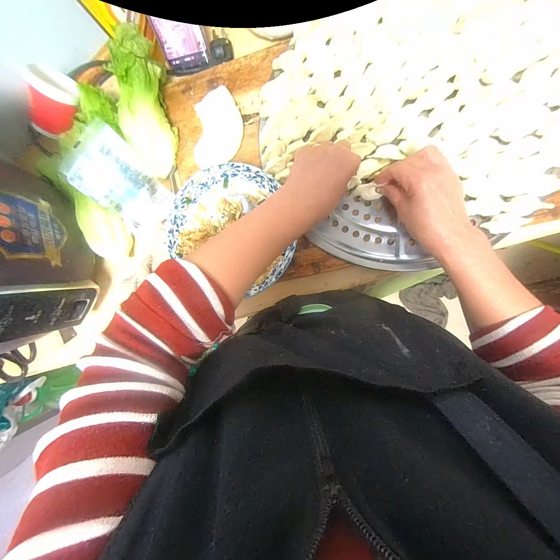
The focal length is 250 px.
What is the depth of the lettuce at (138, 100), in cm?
41.0
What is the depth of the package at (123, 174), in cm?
41.1
